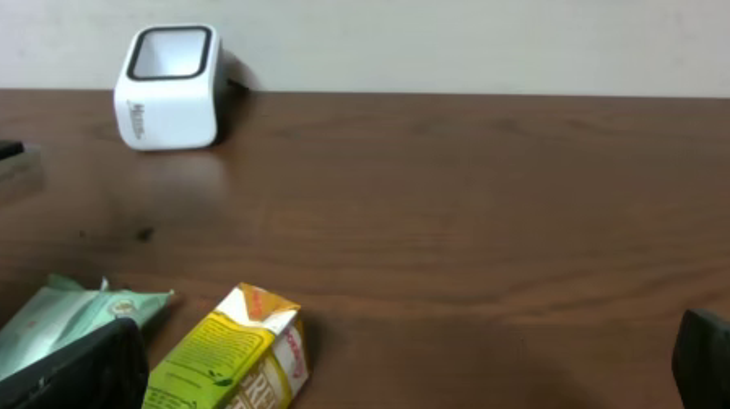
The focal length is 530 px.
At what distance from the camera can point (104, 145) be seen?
0.522 meters

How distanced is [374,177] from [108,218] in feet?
0.694

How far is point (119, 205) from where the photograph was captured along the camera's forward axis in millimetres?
435

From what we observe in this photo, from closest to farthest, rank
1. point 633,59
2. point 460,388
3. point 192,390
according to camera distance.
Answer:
point 192,390, point 460,388, point 633,59

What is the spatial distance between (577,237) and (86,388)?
353 millimetres

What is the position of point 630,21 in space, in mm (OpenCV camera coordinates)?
(286, -197, 537)

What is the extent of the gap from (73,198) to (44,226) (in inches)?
1.48

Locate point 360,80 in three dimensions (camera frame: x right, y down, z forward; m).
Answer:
(-0.005, -0.144, 0.605)

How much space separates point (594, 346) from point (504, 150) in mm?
232

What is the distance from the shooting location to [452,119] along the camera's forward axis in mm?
543

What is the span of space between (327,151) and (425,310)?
216 millimetres

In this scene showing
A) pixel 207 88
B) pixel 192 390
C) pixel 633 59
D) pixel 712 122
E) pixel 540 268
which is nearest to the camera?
pixel 192 390

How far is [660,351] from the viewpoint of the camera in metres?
0.290

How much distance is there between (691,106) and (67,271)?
60.9 centimetres

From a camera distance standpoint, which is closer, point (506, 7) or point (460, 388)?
point (460, 388)

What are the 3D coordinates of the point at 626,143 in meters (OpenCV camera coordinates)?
(0.252, -0.058, 0.487)

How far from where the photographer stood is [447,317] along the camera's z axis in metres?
0.320

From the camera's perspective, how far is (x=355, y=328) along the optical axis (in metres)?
0.317

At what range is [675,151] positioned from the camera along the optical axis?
0.473 meters

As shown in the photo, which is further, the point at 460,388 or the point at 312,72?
the point at 312,72

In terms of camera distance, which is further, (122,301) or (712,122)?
(712,122)

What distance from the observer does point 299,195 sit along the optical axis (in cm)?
43.7

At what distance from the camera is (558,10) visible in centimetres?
53.8
